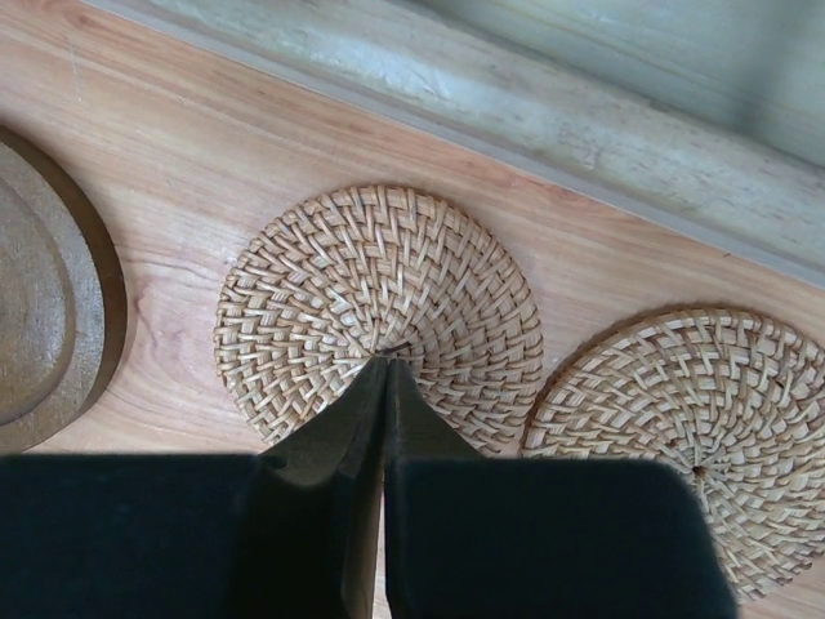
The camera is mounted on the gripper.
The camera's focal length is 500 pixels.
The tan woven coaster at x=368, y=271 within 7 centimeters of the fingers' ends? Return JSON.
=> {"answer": true}
